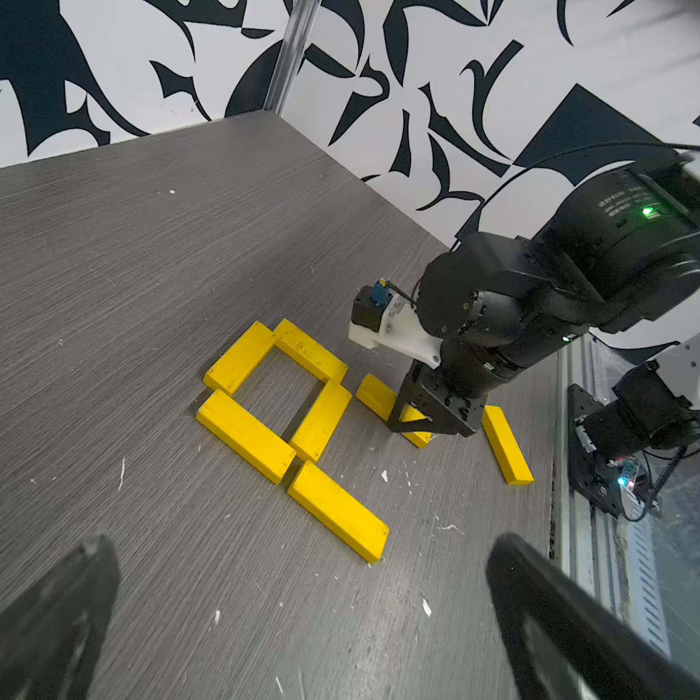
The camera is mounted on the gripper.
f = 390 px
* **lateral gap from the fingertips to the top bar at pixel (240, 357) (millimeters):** 52 to the left
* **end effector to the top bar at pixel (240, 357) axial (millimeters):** 272
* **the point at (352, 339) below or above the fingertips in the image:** above
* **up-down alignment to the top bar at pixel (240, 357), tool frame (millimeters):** 101 down
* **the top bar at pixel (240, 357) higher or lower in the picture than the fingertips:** higher
